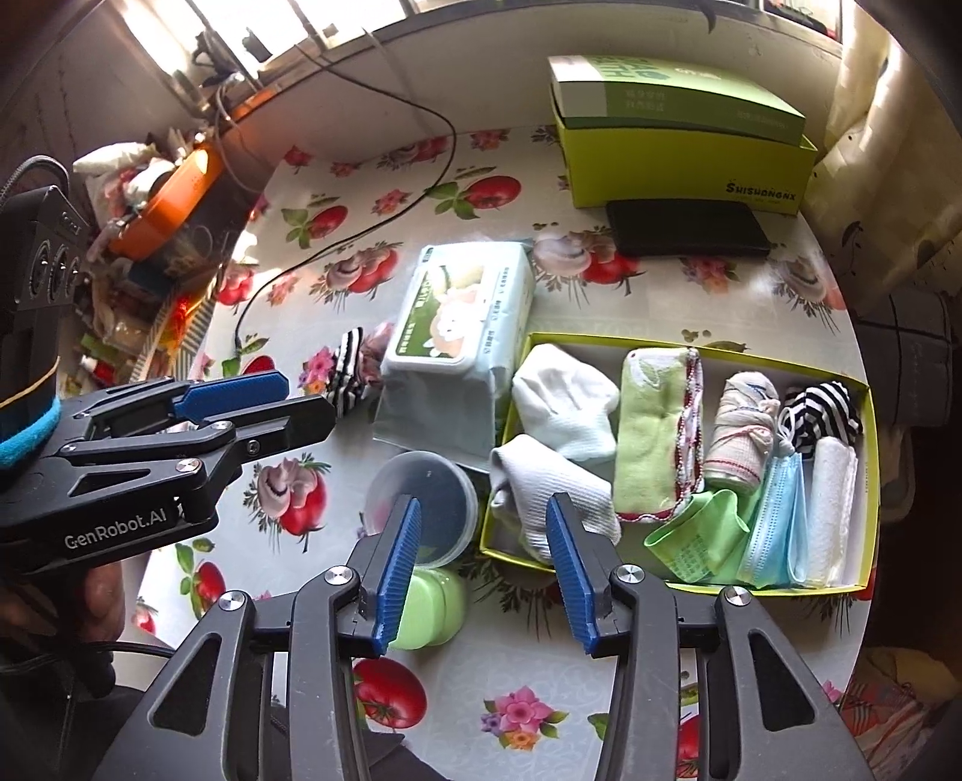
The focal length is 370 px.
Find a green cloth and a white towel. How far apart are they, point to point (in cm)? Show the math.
Green cloth: at (696, 543), depth: about 18.3 cm
White towel: at (529, 470), depth: about 20.1 cm
Difference across the image: about 11.2 cm
Depth difference = 20.1 - 18.3 = 1.8 cm
Total distance = sqrt(difference across the image^2 + depth difference^2) = sqrt(11.2^2 + 1.8^2) = 11.3 cm
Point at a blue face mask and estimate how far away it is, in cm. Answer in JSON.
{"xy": [776, 554], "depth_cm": 15.6}
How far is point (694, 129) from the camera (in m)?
0.214
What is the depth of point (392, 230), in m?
0.399
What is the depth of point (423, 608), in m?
0.183
